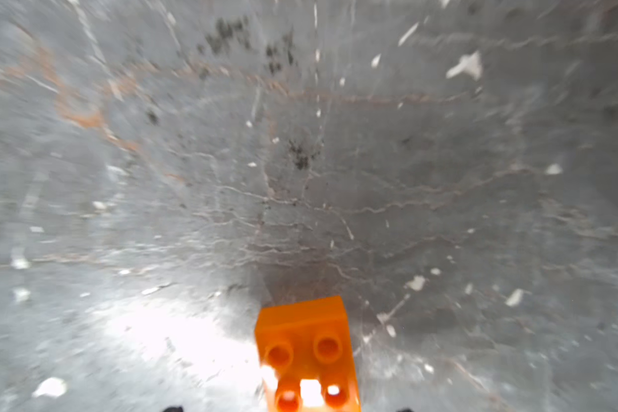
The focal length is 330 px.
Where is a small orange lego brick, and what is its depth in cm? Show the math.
Position in the image: (308, 369)
Edge pixels: (264, 388), (355, 373)
Apparent size = sqrt((355 - 264)^2 + (388 - 373)^2) = 92 px
True size: about 3.1 cm
Depth = focal length * true size / apparent size = 330 * 3.1 / 92 = 11.1 cm
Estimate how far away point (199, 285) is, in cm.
13.0
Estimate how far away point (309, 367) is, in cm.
11.3
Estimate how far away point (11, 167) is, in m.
0.125
